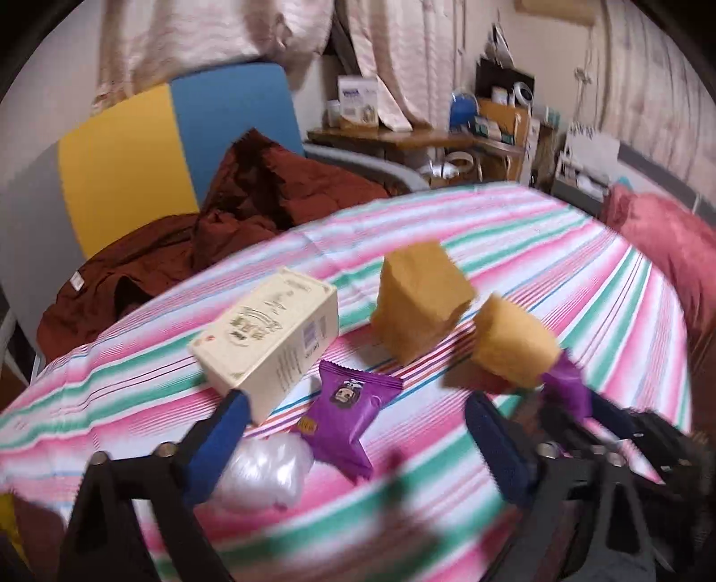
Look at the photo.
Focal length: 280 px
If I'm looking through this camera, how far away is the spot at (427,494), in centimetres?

That's 12.8 centimetres.

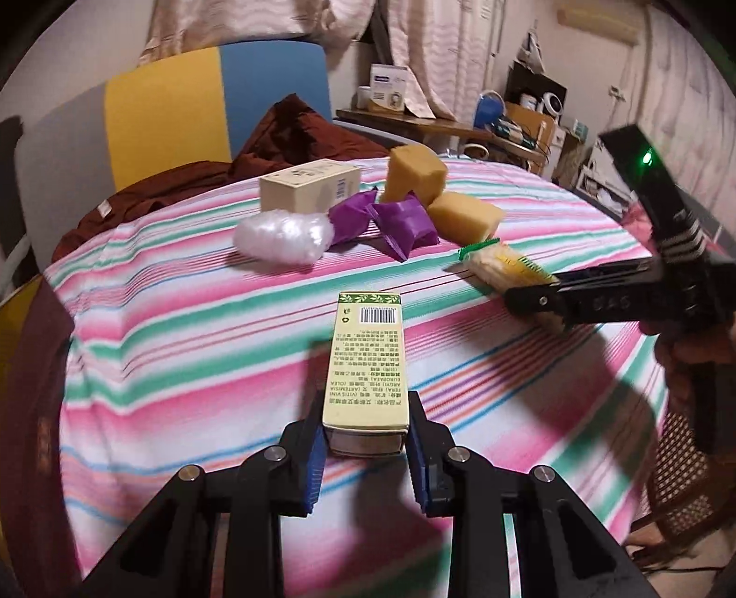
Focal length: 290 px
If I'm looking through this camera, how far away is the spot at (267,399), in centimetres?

That's 12.8 centimetres.

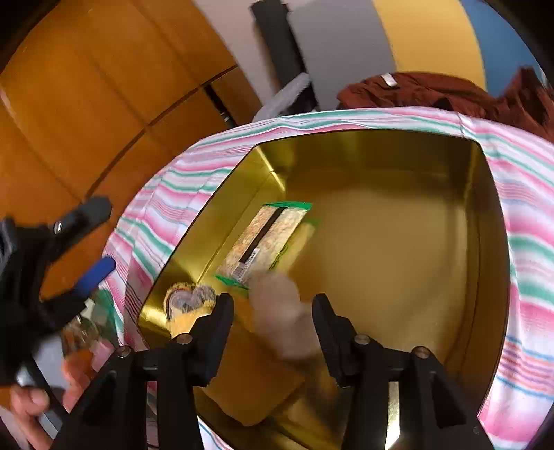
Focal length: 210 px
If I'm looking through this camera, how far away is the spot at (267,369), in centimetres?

That's 12.0 centimetres.

